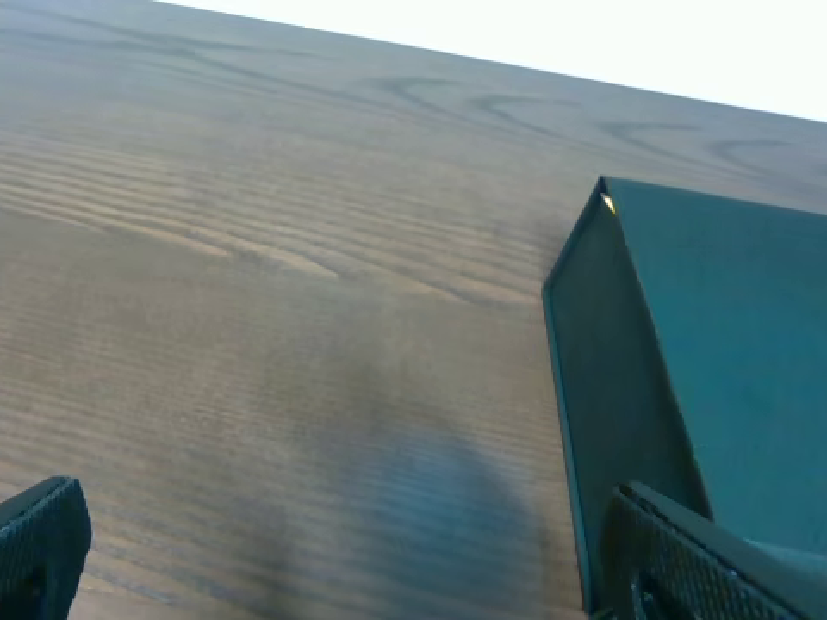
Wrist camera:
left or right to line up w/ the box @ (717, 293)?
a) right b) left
a
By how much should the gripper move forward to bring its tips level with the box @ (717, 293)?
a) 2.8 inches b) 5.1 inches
b
